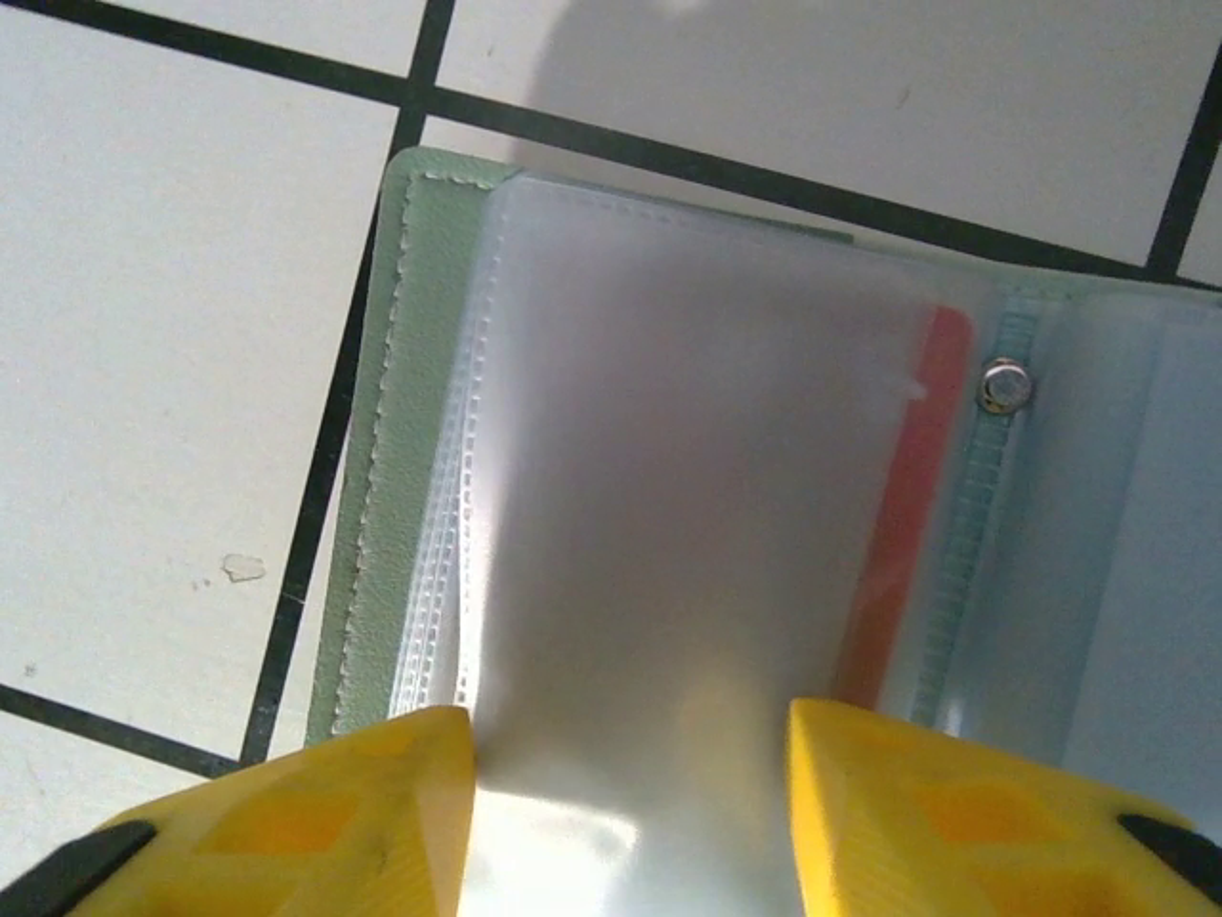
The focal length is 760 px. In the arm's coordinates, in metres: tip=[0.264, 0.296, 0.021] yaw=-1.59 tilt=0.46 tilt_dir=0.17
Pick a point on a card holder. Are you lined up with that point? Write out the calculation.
Card holder: at (411, 478)
Where the gripper would land: (627, 744)
Error right in the picture: about -0.030 m
Error up in the picture: about 0.033 m
Picture right, in the arm's axes = (cos(yaw), sin(yaw)) = (cos(-1.59), sin(-1.59)) = (-0.019, -1.000)
Picture up, in the arm's axes = (-sin(yaw), cos(yaw)) = (1.000, -0.019)
Move = error right * picture right + error up * picture up = -0.030 * (-0.019, -1.000) + 0.033 * (1.000, -0.019) = (0.034, 0.029) m
Target = tip + move = (0.264, 0.296) + (0.034, 0.029) = (0.298, 0.325) m
Distance to move = sqrt(0.034^2 + 0.029^2) = 0.045 m
Lined up (within 0.02 m)? 0.045 >= 0.02, so no
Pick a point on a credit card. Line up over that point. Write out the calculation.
Credit card: at (902, 516)
Where the gripper would land: (627, 744)
Error right in the picture: about 0.033 m
Error up in the picture: about 0.029 m
Picture right, in the arm's axes = (cos(yaw), sin(yaw)) = (cos(-1.59), sin(-1.59)) = (-0.019, -1.000)
Picture up, in the arm's axes = (-sin(yaw), cos(yaw)) = (1.000, -0.019)
Move = error right * picture right + error up * picture up = 0.033 * (-0.019, -1.000) + 0.029 * (1.000, -0.019) = (0.028, -0.034) m
Target = tip + move = (0.264, 0.296) + (0.028, -0.034) = (0.292, 0.262) m
Distance to move = sqrt(0.028^2 + (-0.034)^2) = 0.044 m
Lined up before moving (within 0.02 m)? 0.044 >= 0.02, so no
